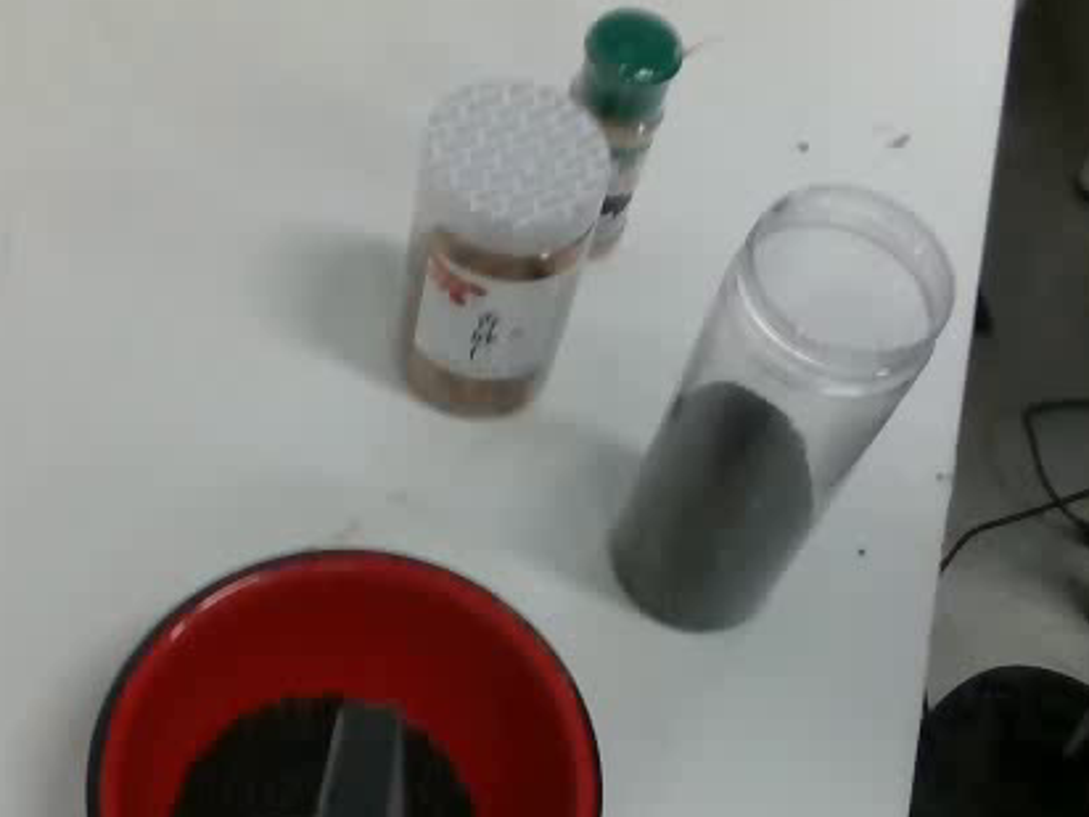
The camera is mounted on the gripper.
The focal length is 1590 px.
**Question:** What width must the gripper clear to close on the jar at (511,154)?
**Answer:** 5.8 centimetres

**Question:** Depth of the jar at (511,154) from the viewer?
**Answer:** 53.3 centimetres

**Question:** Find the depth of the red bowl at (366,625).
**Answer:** 53.5 centimetres

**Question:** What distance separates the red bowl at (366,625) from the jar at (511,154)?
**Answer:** 16.4 centimetres

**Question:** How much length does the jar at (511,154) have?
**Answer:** 12.6 centimetres

